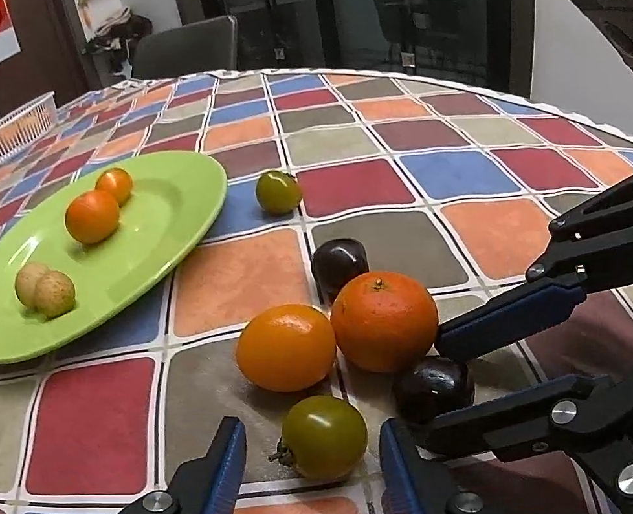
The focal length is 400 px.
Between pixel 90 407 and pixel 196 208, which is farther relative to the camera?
pixel 196 208

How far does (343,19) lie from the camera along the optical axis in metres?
1.332

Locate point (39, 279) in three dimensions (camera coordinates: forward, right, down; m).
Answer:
(0.188, -0.157, 0.006)

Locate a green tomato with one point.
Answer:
[325, 436]

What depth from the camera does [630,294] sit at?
0.161 meters

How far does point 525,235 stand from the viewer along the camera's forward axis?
0.204 metres

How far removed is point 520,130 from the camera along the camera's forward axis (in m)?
0.324

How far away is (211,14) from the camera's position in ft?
5.467

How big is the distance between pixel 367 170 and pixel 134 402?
0.210 m

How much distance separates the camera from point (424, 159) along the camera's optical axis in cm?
28.3

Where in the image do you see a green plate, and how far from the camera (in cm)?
(186, 210), 24.3 cm

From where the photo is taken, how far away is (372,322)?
0.132m

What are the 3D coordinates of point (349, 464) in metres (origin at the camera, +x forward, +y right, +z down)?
(0.108, 0.010, 0.062)

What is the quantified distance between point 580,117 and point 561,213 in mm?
230

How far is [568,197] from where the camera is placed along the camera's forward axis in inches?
9.17

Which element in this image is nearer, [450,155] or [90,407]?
[90,407]

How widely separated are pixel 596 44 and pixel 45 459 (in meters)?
1.265

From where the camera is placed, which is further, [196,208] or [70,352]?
[196,208]

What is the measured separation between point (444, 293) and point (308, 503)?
0.110m
